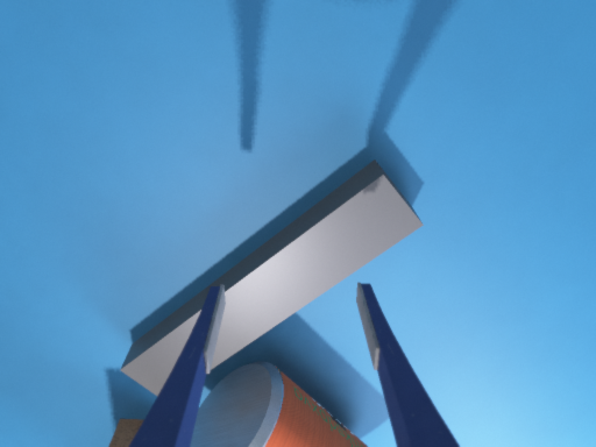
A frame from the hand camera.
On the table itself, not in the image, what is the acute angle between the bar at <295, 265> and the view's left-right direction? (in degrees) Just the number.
40
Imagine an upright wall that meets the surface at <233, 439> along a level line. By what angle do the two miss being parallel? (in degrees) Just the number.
0
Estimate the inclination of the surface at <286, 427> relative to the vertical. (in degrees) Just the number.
26
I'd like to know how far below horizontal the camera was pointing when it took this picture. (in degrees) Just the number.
63
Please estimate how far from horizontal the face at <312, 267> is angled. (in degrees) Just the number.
0
